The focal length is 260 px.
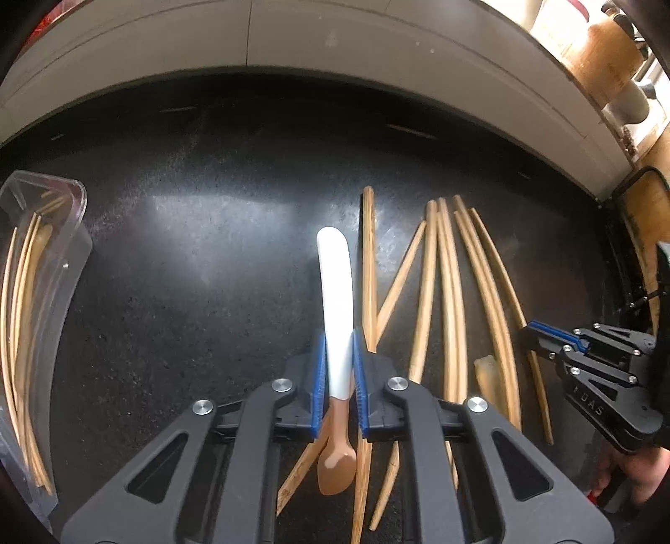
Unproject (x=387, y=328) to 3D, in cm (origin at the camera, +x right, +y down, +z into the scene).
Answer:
(3.1, 3.5, 15.0)

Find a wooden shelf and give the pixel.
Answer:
[620, 63]

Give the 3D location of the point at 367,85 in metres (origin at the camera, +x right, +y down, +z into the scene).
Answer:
(0.031, -0.179, 0.199)

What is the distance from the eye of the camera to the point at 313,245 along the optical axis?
0.16 metres

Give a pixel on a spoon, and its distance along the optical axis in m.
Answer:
[335, 293], 0.132 m

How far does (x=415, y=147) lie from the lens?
22.9 centimetres

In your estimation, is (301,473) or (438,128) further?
(438,128)

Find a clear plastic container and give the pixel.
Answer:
(46, 268)

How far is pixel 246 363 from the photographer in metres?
0.12

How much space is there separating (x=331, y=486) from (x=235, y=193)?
18.6cm

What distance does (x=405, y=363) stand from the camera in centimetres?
14.4

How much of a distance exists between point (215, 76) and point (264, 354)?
24.7 cm

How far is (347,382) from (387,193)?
143mm

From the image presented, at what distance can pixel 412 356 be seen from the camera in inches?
5.72

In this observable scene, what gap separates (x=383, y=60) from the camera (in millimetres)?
178

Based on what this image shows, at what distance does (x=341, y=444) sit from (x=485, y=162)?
32.2 cm

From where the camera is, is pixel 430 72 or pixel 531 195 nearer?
pixel 430 72

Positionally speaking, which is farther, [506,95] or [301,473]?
[506,95]

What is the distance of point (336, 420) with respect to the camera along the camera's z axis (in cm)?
10.3

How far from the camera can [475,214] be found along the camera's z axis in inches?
8.25
